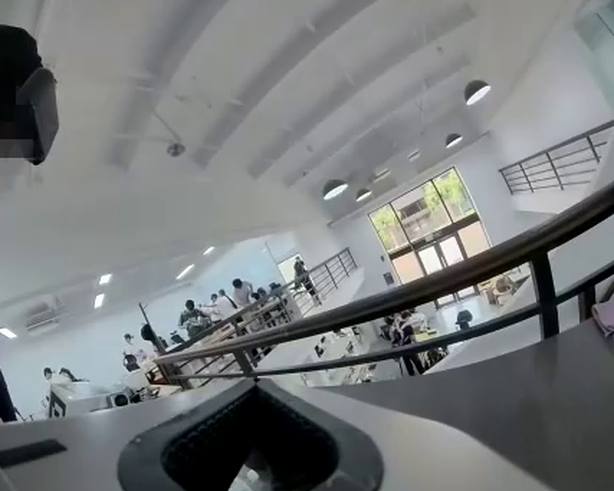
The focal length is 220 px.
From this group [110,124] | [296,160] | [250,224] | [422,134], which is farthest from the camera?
[422,134]

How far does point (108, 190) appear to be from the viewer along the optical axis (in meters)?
2.138

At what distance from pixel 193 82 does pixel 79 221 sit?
2.228m

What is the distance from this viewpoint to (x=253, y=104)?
9.934 feet

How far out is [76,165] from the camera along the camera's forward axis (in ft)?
5.839

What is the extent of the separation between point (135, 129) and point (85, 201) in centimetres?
111.5

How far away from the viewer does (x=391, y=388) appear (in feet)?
2.012

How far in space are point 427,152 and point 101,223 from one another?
7.880 m

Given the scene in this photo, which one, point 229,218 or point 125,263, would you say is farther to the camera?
point 229,218

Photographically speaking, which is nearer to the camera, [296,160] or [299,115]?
[299,115]

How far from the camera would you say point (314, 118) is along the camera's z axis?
4127mm

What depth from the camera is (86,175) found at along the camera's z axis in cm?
191.1

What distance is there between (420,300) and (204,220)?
3.479 metres

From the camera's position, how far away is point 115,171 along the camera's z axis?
90.04 inches

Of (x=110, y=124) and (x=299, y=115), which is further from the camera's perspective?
(x=299, y=115)

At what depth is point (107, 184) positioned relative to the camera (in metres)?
2.135

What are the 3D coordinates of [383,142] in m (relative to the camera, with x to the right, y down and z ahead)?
(2.301, -3.026, 6.301)

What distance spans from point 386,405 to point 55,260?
2971mm

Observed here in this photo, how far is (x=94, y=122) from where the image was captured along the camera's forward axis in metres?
1.611

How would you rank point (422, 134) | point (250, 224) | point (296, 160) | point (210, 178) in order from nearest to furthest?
point (210, 178) < point (250, 224) < point (296, 160) < point (422, 134)

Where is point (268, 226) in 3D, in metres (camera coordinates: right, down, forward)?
(-0.854, -0.447, 4.833)

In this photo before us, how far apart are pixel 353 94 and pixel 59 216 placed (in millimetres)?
4947

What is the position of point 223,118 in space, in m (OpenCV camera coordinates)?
(-1.227, -2.072, 3.100)
